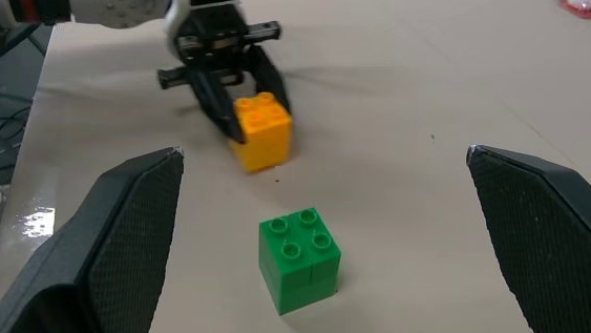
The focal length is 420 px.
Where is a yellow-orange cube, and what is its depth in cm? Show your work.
Position in the image: (265, 120)
Edges: (261, 92), (261, 169)
Size in the image = 169 - 92 = 77 px
Real size ≈ 5.3 cm
Depth = focal length * real size / size in the image = 420 * 5.3 / 77 = 28.9 cm
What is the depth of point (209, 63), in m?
0.311
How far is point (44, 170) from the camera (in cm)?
27.9
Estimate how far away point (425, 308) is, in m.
0.212
